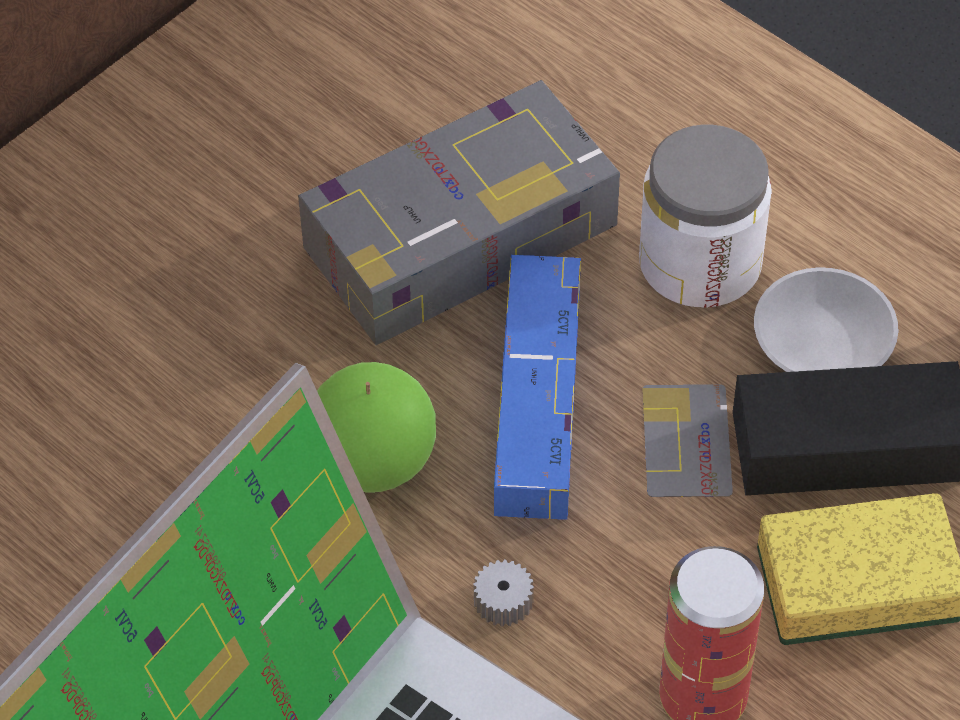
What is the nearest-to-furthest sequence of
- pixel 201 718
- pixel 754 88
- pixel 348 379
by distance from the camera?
pixel 201 718, pixel 348 379, pixel 754 88

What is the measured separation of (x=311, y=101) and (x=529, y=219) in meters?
0.221

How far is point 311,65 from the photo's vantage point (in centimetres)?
188.5

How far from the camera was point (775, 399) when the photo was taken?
5.446 ft

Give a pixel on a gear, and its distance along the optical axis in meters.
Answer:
[503,593], 1.609 meters

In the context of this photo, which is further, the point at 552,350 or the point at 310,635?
the point at 552,350

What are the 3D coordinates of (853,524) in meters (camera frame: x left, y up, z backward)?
(-0.229, -0.101, -1.615)

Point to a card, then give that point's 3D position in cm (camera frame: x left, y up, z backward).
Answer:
(687, 441), at (-13.3, -5.2, -169.3)

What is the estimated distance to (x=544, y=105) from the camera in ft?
5.856

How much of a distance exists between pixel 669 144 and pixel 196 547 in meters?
0.456

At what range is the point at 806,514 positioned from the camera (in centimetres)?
162.0

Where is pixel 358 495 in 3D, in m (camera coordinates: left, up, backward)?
(0.071, -0.079, -1.534)

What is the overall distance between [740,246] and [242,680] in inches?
17.62

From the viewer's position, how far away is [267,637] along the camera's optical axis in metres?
1.503

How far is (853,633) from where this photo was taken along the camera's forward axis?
5.269 ft

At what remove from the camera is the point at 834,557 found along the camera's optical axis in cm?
160.2

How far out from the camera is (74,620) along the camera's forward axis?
1.381 m

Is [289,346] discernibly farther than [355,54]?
No

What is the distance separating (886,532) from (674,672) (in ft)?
0.579
